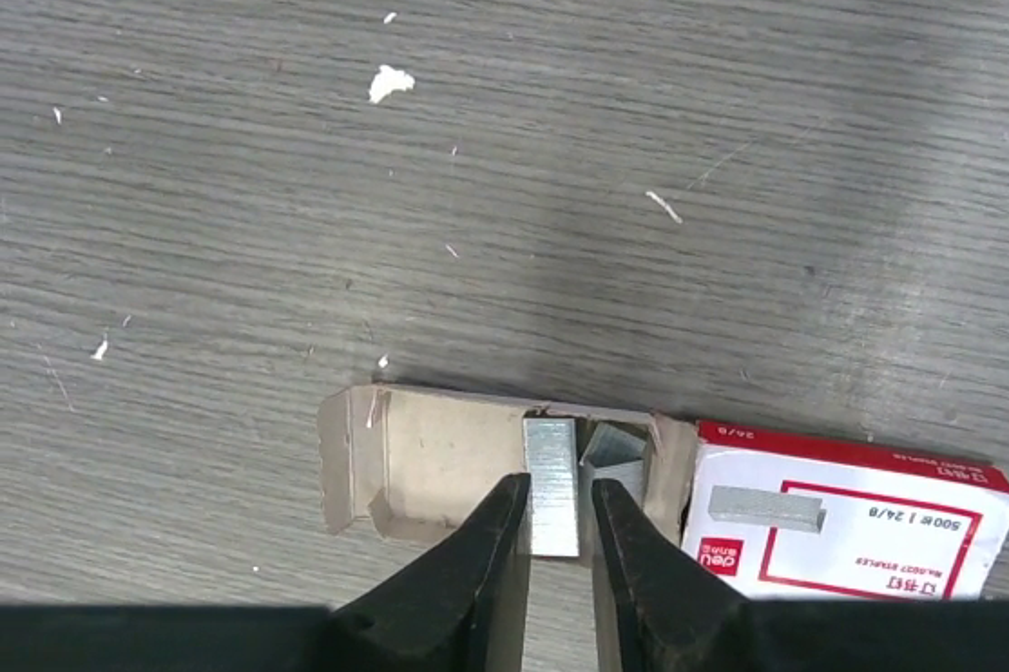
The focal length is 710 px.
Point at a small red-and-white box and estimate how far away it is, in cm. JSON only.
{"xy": [794, 517], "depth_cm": 15.9}
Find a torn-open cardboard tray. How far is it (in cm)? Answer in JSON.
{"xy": [412, 455], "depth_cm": 18.1}
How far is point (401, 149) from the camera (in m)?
0.157
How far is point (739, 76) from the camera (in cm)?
14.2
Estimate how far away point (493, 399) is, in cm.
16.9
